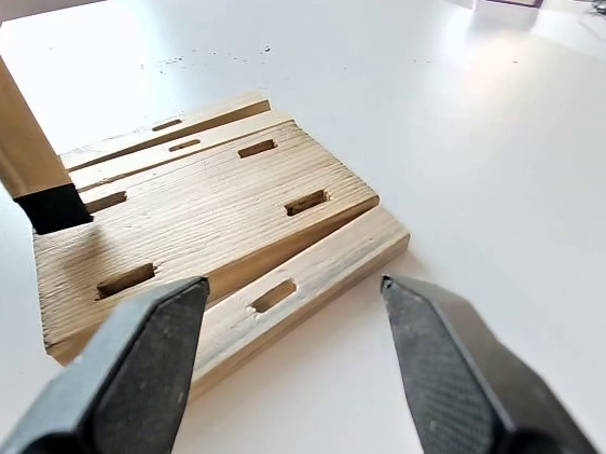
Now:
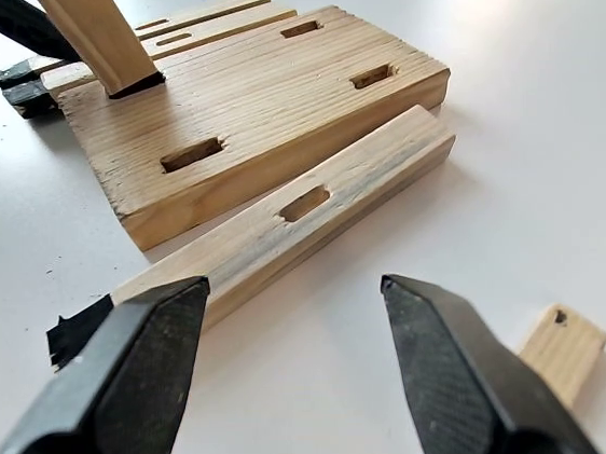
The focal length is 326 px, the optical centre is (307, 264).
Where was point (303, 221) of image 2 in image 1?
[271, 312]
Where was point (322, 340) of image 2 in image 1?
[280, 423]
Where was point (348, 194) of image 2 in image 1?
[312, 288]
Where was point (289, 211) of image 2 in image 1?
[260, 303]
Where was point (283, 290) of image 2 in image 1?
[251, 373]
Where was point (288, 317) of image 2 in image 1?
[253, 399]
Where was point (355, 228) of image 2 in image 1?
[320, 314]
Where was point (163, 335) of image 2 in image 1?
on the gripper
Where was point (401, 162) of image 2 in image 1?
[360, 258]
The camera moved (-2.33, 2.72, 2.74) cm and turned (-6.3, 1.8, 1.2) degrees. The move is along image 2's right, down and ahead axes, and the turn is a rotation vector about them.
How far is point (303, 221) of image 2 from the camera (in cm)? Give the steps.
In image 1: (271, 312)
Lens distortion: small
Without the rotation = (271, 312) rotated by (6.3, -1.8, -1.2) degrees = (262, 277)
Shift in y = 277 - 221 = 56 px
Pixels from centre = 277 - 264 = 13 px
Depth = (focal length × move down - pixels from centre × move ahead) / shift = (326 × 2.72 - 13 × 2.74) / 56 = (886.72 - 35.62) / 56 = 851.1 / 56 = 15.2 cm
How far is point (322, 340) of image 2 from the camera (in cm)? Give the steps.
In image 1: (280, 423)
Lens distortion: small
Without the rotation = (280, 423) rotated by (6.3, -1.8, -1.2) degrees = (274, 382)
Shift in x = 274 - 322 = -48 px
Pixels from centre = 274 - 307 = -33 px
Depth = (focal length × move right - pixels from centre × move ahead) / shift = (326 × (-2.33) - (-33) × 2.74) / (-48) = (-759.58 - (-90.42)) / (-48) = -669.16 / (-48) = 13.9 cm
